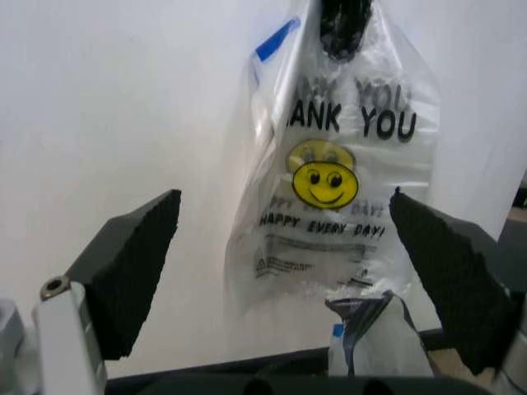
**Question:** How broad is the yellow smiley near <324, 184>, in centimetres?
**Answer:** Probably around 9.2 centimetres.

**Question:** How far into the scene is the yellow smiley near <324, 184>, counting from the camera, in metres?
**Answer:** I'd estimate 0.433 metres.

